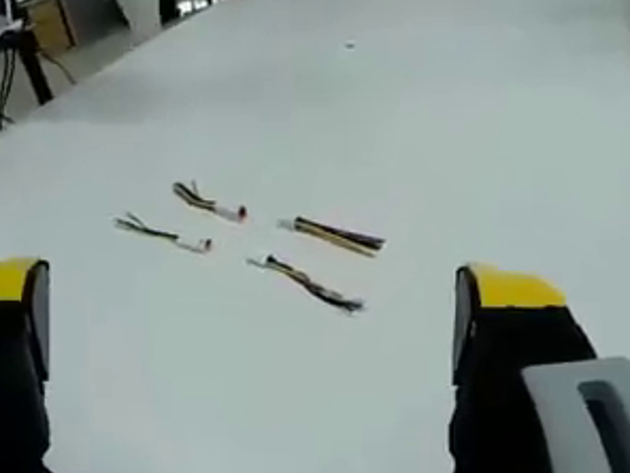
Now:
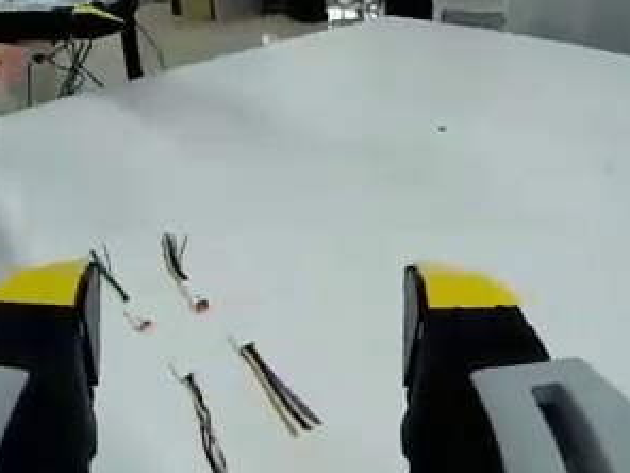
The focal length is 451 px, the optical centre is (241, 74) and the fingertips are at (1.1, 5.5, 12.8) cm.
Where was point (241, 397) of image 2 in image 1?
[316, 252]
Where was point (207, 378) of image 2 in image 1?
[284, 253]
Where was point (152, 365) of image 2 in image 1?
[228, 269]
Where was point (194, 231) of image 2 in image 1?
[196, 172]
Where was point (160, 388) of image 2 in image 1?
[248, 280]
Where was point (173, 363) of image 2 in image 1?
[250, 257]
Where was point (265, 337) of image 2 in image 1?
[305, 211]
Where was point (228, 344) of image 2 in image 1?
[282, 227]
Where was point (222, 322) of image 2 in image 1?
[266, 216]
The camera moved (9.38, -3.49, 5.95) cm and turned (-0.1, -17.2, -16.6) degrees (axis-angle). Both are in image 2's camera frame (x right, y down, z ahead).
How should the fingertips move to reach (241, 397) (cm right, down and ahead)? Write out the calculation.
Same point in image 1: (316, 252)
Lens distortion: large, but it has little effect on this depth
With the camera's turn undone = (316, 252) rotated by (0.1, 17.2, 16.6) degrees = (403, 301)
Disparity in x = 403 - 241 = 162 px
Pixels from centre = 403 - 241 = 162 px
Depth = (focal length · move right - pixels from centre · move ahead) / disparity = (451 · 9.38 - 162 · 5.95) / 162 = (4230.38 - 963.9) / 162 = 3266.48 / 162 = 20.2 cm
Right of the camera ≈ 0.0 cm
Down from the camera ≈ 17.8 cm
From the fingertips = (right, down, depth) - fingertips = (0.0, 17.8, 20.2) - (1.1, 5.5, 12.8) = (-1.1, 12.3, 7.4) cm
Is that point where the fingertips would close? no
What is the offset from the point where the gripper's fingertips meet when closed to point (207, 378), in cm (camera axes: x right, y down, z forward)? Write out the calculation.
Same point in image 1: (284, 253)
Lens distortion: large, but it has little effect on this depth
With the camera's turn undone = (284, 253) rotated by (0.1, 17.2, 16.6) degrees = (369, 288)
Disparity in x = 369 - 207 = 162 px
Pixels from centre = 369 - 241 = 128 px
Depth = (focal length · move right - pixels from centre · move ahead) / disparity = (451 · 9.38 - 128 · 5.95) / 162 = (4230.38 - 761.6) / 162 = 3468.78 / 162 = 21.4 cm
Right of the camera ≈ -1.9 cm
Down from the camera ≈ 17.3 cm
From the fingertips = (right, down, depth) - fingertips = (-1.9, 17.3, 21.4) - (1.1, 5.5, 12.8) = (-3.0, 11.8, 8.6) cm
Is that point where the fingertips would close? no
